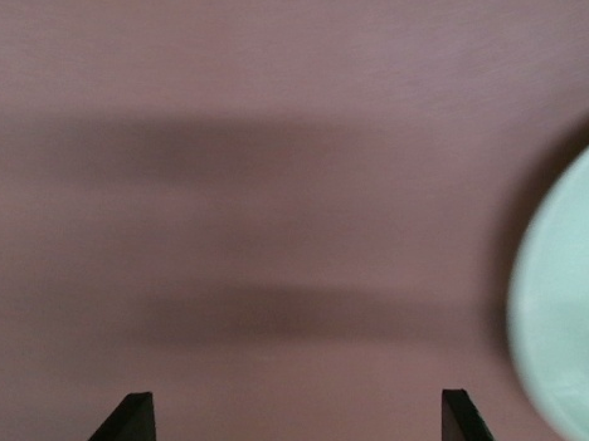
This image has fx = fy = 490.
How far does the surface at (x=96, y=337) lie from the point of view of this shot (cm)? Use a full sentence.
The depth of the surface at (x=96, y=337) is 26.6 centimeters.
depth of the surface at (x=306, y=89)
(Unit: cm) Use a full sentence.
The camera sees the surface at (x=306, y=89) at a depth of 22.6 centimeters.
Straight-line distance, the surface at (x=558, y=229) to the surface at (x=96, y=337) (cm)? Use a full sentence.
A straight line from the surface at (x=558, y=229) to the surface at (x=96, y=337) would be 24.2 centimeters long.
